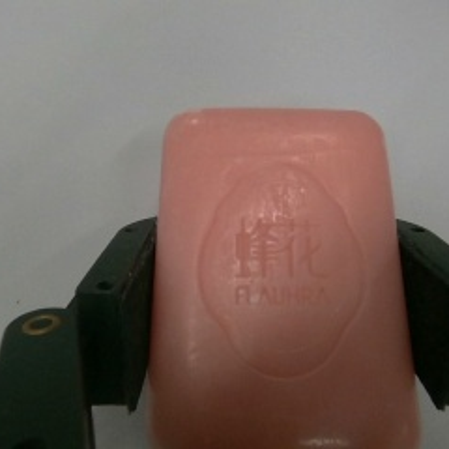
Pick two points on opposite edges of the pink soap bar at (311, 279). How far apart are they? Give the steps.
Real size ~ 4.7 cm
Edge pixels: (156, 279), (401, 279)
Size in the image = 401 - 156 = 245 px
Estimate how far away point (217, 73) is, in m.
0.127
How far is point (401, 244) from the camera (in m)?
0.083
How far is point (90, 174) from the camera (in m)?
0.117
